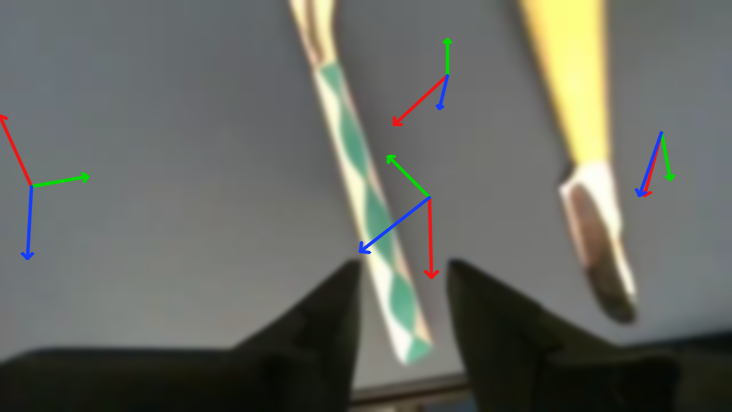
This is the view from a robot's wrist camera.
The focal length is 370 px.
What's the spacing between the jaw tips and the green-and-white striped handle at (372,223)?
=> 0.026 m.
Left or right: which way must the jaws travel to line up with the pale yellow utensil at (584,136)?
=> Right.
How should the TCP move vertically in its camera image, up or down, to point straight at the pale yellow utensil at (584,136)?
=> Up.
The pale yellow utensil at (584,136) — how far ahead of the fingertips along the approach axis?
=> 0.026 m.
